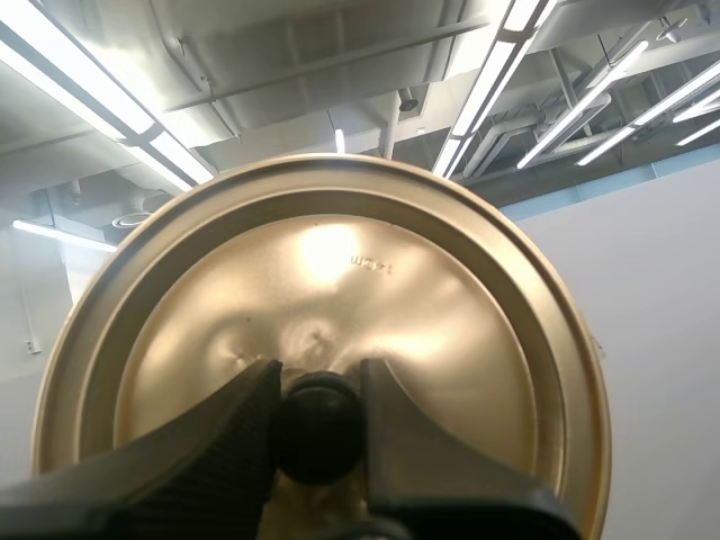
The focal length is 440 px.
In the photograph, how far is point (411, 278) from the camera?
5.76 inches

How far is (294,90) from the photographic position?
243.3cm

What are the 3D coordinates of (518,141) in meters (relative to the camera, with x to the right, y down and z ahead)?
(1.714, -1.462, 4.985)

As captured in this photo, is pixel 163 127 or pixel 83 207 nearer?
pixel 163 127

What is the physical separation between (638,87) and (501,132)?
152.1cm

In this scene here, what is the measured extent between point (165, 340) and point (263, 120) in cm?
280.6

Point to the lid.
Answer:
[326,259]

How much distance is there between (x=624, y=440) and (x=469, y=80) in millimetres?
3271

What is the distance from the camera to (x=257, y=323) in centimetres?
14.2

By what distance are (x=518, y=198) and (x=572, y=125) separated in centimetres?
114.3

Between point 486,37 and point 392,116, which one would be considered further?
point 392,116

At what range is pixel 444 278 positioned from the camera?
14.7 cm

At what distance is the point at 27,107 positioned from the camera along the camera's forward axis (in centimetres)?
202.8

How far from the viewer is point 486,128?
177.68 inches

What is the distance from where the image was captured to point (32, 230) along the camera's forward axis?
3575mm

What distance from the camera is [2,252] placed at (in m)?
3.678

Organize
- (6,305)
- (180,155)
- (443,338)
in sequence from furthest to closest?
(6,305)
(180,155)
(443,338)

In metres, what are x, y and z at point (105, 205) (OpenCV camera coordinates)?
(-2.350, -0.569, 3.880)
